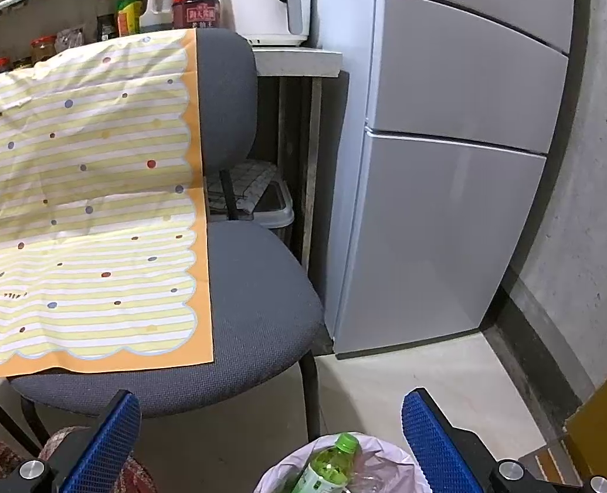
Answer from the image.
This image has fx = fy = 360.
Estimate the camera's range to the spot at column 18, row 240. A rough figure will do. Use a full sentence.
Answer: From the viewpoint of this photo, the spot at column 18, row 240 is 54 cm away.
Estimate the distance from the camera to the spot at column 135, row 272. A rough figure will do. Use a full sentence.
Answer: In camera coordinates, the spot at column 135, row 272 has a depth of 49 cm.
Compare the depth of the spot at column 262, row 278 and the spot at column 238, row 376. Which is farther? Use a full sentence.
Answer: In this photo, of the spot at column 262, row 278 and the spot at column 238, row 376, the more distant one is the spot at column 262, row 278.
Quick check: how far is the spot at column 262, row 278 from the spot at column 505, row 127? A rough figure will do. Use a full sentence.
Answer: Going straight from the spot at column 262, row 278 to the spot at column 505, row 127 covers 60 cm.
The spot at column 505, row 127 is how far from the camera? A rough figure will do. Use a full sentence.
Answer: The estimated depth of the spot at column 505, row 127 from the camera is 65 cm.
